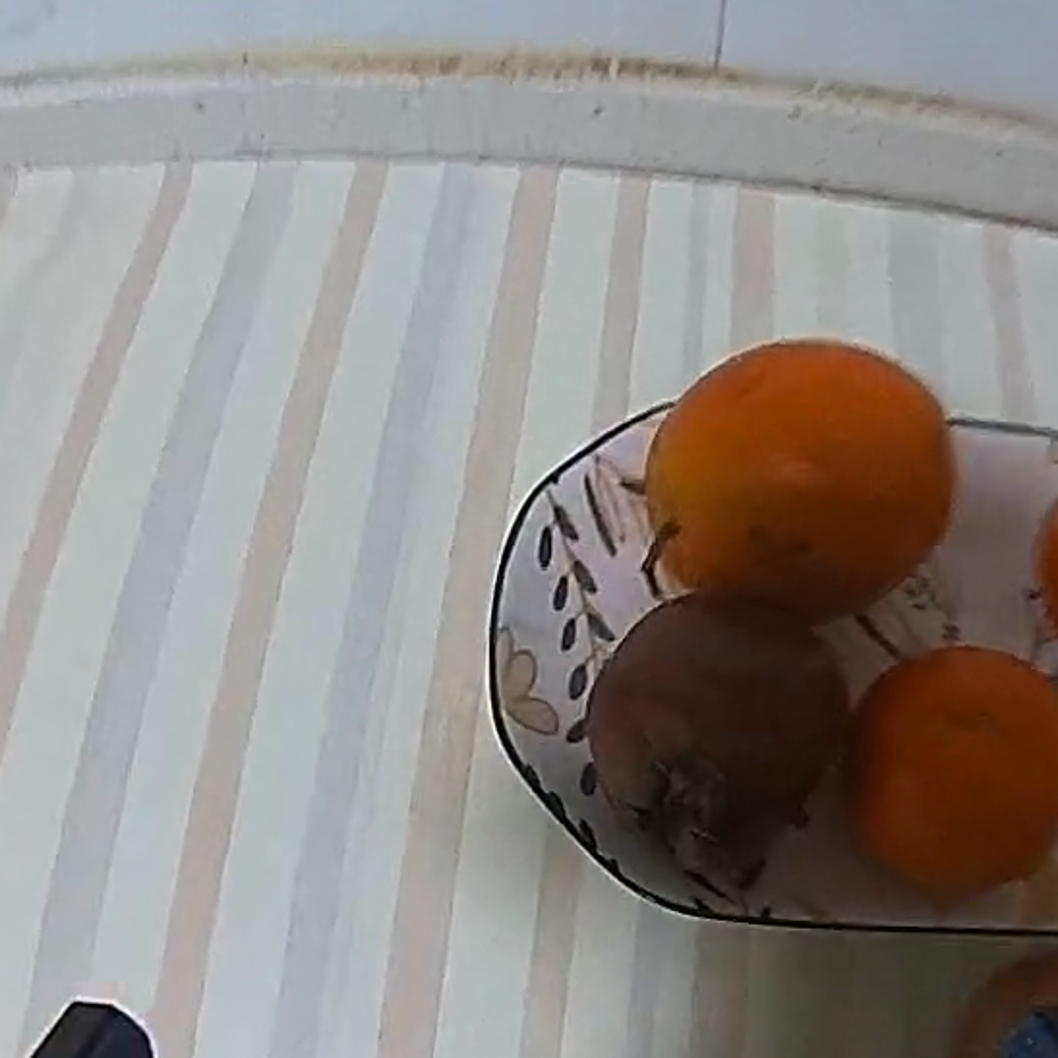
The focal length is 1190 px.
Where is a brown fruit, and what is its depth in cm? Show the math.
Location: (718, 708)
Edge pixels: (638, 821), (797, 618)
Span in pixels = √((797 - 638)² + (821 - 618)²) = 258 px
True span ≈ 6.1 cm
Depth = focal length × true span / span in pixels = 1190 × 6.1 / 258 = 28.1 cm
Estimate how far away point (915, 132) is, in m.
0.385
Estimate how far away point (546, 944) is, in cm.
31.3
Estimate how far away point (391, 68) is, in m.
0.386
